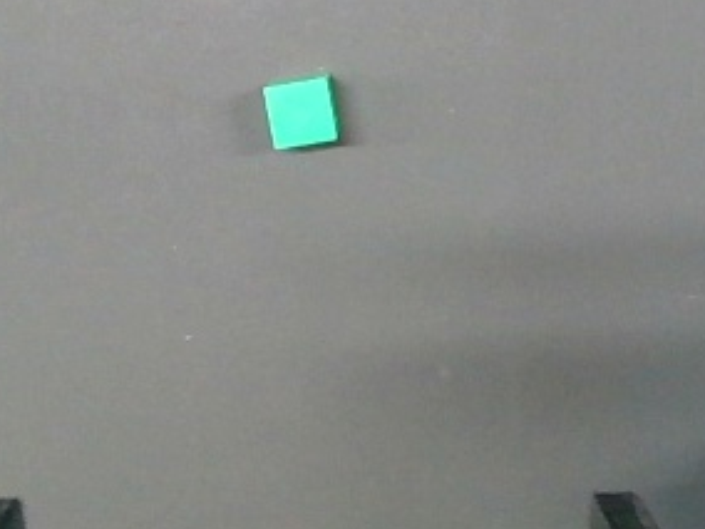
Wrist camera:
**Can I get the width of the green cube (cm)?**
4

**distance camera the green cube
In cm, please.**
54

